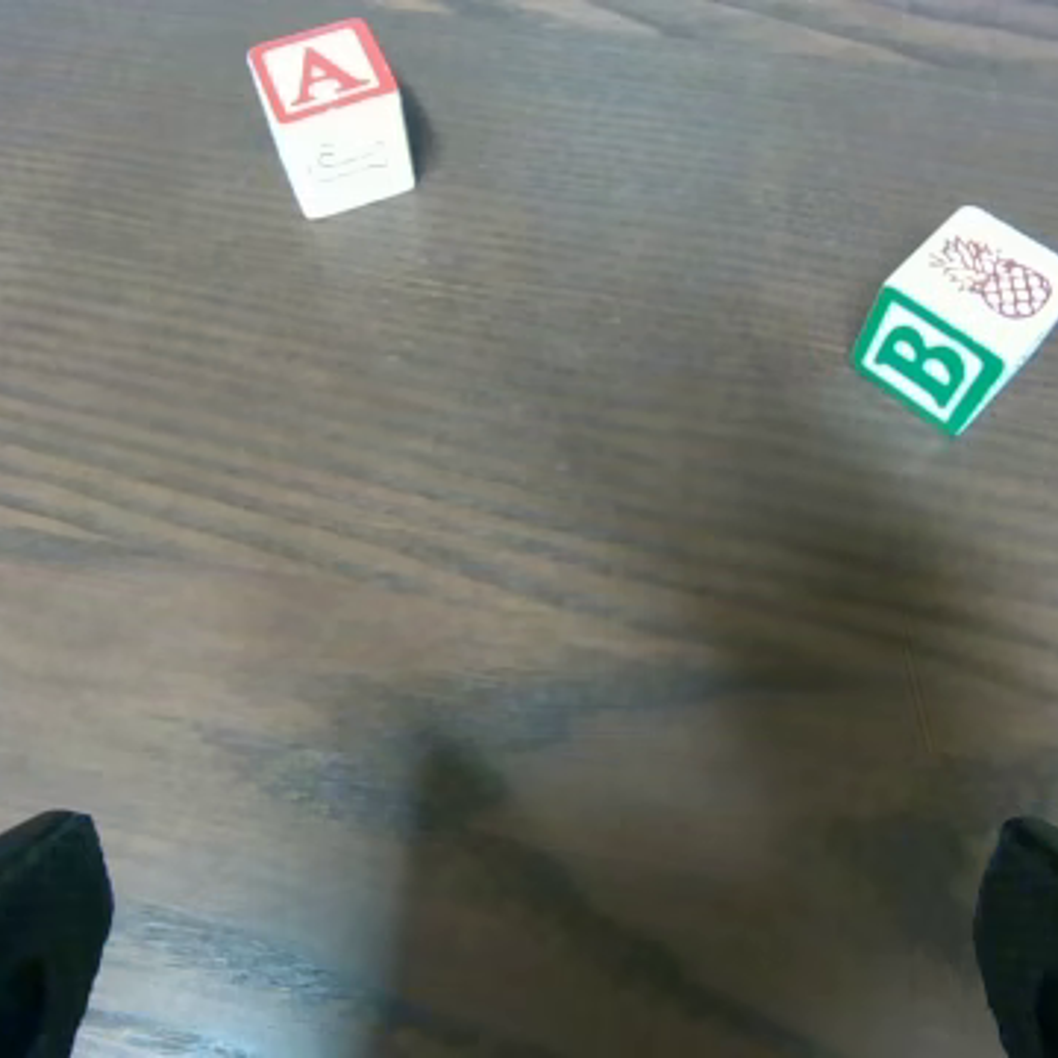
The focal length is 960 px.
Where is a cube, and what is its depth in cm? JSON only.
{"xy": [980, 292], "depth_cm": 19.2}
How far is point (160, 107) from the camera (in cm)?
26.6
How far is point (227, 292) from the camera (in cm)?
23.7
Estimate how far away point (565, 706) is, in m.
0.189
